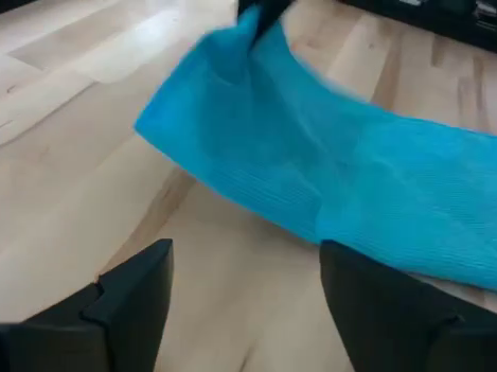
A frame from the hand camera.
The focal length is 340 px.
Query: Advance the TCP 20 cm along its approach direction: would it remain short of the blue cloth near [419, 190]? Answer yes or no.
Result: No
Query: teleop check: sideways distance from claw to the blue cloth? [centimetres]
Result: Right 11.9 cm
